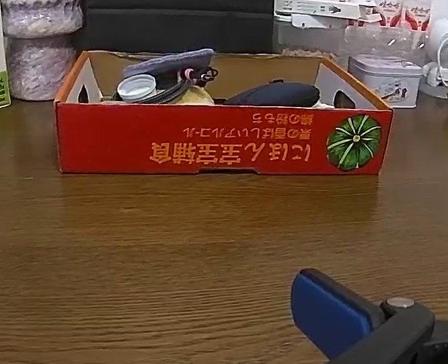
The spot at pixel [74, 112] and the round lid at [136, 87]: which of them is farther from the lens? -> The round lid at [136, 87].
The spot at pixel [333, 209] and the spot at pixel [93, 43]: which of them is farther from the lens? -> The spot at pixel [93, 43].
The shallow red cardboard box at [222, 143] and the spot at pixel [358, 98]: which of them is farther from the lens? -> The spot at pixel [358, 98].
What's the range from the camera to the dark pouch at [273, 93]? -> 49 cm.
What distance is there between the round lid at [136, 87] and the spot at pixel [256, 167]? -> 15 cm.
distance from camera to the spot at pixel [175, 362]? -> 27 cm.
